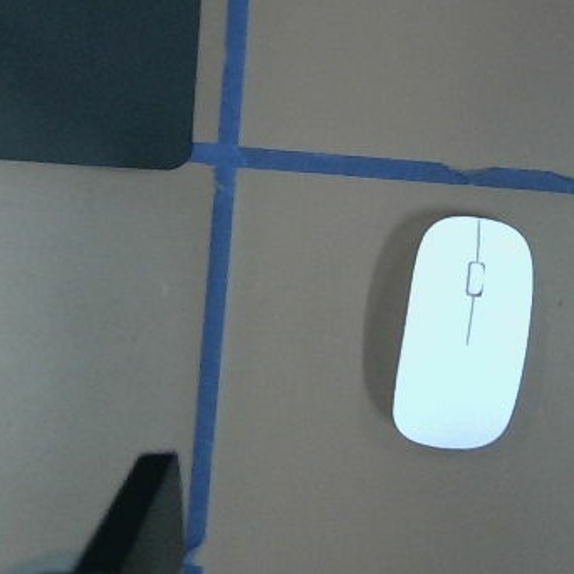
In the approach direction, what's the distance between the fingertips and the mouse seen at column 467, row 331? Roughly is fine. 20 centimetres
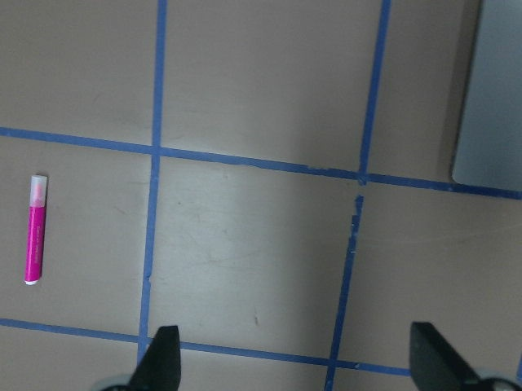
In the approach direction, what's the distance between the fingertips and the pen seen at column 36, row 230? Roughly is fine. 28 centimetres
